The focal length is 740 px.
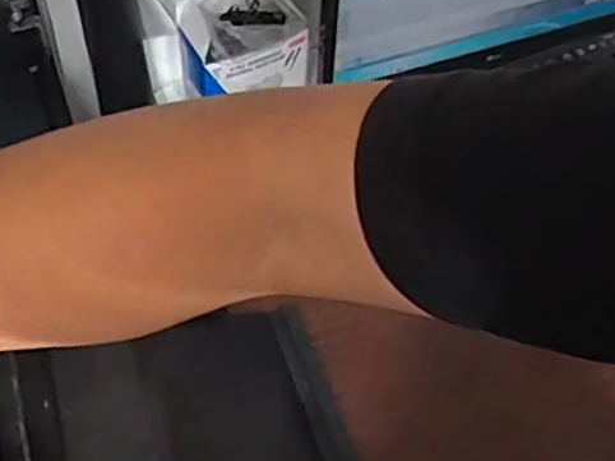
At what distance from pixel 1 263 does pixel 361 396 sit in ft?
1.885

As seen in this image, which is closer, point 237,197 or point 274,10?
point 237,197

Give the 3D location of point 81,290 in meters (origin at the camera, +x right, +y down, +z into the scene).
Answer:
(-0.081, 0.022, 0.257)

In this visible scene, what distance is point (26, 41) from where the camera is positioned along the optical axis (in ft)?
1.247

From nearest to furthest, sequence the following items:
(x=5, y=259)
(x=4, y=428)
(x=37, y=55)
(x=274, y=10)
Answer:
(x=5, y=259), (x=37, y=55), (x=4, y=428), (x=274, y=10)

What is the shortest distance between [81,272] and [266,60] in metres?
0.585

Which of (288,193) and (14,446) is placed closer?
(288,193)

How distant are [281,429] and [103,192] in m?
0.484

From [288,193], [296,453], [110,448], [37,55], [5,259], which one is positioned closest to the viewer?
[5,259]

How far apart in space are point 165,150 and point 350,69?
57.9 centimetres

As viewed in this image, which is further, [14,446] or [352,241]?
[14,446]

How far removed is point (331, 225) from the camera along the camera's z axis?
0.266 m

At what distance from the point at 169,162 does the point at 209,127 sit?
2.4 centimetres

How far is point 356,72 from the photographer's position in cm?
82.9

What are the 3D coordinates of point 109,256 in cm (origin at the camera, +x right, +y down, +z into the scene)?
(-7.0, 0.9, 25.4)

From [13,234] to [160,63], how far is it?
0.668 meters

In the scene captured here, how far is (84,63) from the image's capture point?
737 mm

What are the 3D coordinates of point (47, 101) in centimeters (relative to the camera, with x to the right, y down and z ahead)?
(-15.7, -7.8, 42.8)

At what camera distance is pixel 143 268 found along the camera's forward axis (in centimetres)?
26.1

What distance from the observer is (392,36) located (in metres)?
0.805

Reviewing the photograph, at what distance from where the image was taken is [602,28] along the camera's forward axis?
95.9cm

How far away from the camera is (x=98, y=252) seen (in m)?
0.253

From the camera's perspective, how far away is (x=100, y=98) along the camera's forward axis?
2.530ft
